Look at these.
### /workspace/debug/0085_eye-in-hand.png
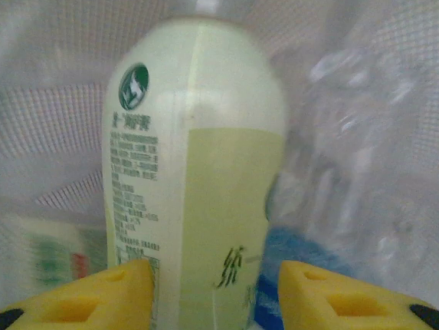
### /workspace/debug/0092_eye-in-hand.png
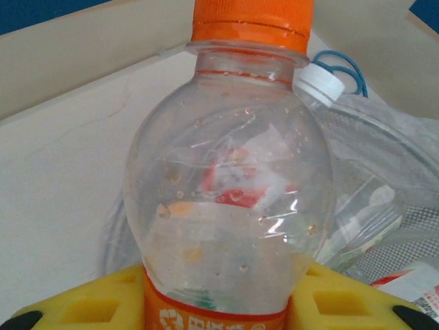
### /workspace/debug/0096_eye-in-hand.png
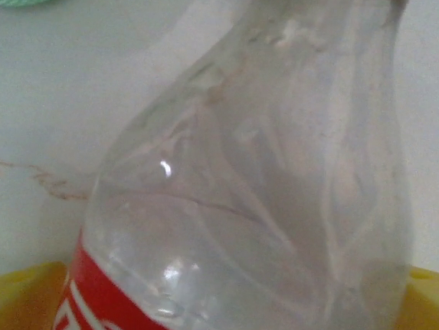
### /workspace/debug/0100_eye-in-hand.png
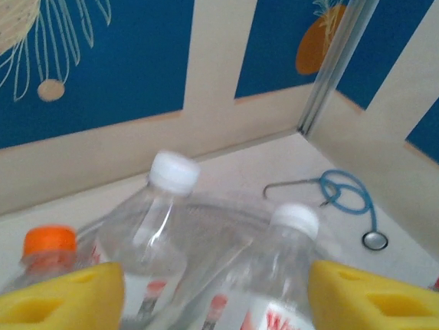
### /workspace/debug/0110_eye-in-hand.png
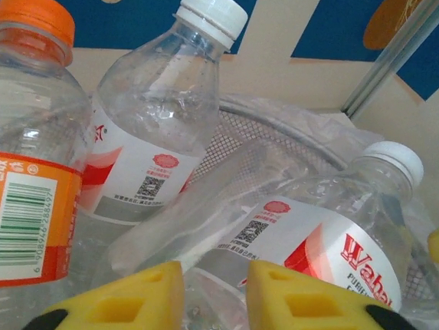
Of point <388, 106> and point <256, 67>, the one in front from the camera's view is point <256, 67>.
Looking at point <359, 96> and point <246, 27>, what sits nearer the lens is point <246, 27>.
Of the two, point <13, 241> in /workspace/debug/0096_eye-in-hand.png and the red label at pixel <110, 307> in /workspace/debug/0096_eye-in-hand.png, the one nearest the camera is the red label at pixel <110, 307> in /workspace/debug/0096_eye-in-hand.png.
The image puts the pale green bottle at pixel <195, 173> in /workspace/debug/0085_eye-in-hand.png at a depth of 8.5 centimetres.
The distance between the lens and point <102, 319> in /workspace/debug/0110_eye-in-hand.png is 6.7 centimetres.
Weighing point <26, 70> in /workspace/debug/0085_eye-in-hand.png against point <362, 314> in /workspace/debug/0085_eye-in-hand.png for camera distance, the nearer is point <362, 314> in /workspace/debug/0085_eye-in-hand.png.
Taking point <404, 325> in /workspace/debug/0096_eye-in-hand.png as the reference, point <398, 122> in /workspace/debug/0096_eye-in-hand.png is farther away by 2.3 centimetres.
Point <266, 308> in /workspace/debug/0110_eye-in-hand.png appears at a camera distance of 6.8 centimetres.
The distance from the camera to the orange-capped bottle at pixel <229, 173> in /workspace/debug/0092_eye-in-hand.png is 5.8 centimetres.
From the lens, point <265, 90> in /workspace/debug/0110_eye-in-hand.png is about 66.3 centimetres away.
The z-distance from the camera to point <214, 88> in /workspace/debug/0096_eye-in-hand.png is 9.6 centimetres.
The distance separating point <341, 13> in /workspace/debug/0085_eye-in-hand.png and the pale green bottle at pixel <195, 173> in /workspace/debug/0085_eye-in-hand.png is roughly 9.6 centimetres.
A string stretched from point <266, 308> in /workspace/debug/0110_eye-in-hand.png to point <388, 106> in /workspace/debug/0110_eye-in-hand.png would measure 80.1 centimetres.
